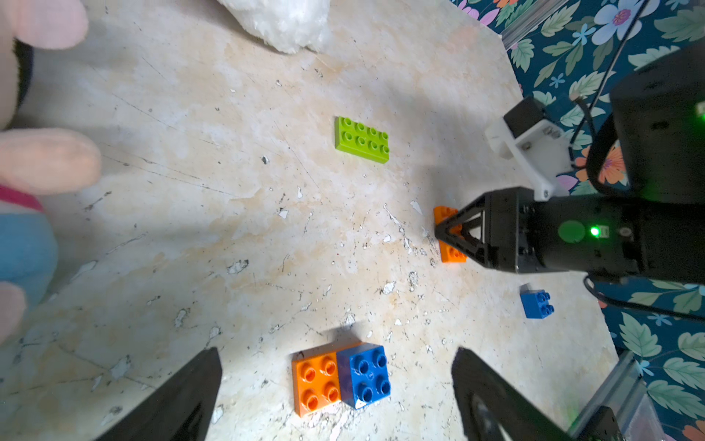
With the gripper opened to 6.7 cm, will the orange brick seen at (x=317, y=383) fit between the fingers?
yes
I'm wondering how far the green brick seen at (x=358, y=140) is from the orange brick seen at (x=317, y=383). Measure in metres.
approximately 0.204 m
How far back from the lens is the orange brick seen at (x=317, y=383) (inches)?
approximately 6.9 in
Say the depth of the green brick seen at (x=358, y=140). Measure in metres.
approximately 0.252 m
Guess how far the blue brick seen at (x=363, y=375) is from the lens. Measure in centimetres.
approximately 17.3 cm
